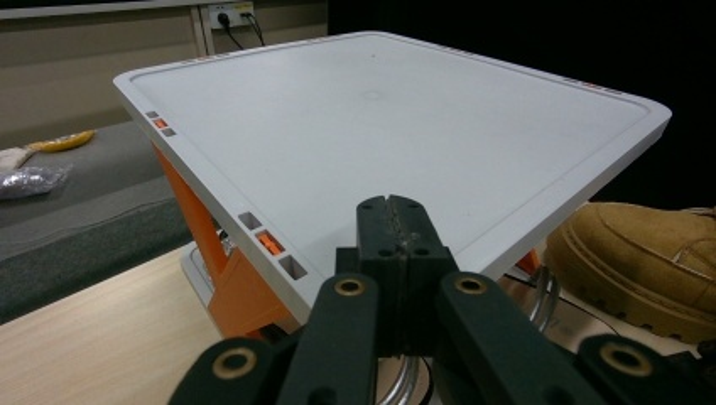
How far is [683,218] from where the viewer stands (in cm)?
28.8

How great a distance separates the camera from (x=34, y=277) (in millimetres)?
1126

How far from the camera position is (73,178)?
1566mm

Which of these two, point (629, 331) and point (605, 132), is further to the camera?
point (629, 331)

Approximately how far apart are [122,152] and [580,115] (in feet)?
6.558

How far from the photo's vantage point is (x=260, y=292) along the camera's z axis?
13.6 centimetres

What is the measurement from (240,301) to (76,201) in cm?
164.8

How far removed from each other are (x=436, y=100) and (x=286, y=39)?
4.661 ft

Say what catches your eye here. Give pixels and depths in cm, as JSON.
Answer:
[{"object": "tan boot", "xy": [642, 253], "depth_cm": 27.8}]

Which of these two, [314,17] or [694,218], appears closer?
[694,218]

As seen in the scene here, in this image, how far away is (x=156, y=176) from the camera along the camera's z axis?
1.584 meters

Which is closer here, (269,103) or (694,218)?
(269,103)

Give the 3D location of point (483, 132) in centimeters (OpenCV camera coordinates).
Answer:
(6.3, -3.5, 18.2)

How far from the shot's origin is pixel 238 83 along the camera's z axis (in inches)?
9.23

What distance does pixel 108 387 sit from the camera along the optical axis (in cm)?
24.4

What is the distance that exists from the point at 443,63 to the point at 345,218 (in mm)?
211

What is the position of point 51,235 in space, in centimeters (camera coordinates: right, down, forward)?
(-107.7, 11.5, 127.8)

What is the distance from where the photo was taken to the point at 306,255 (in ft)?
0.307
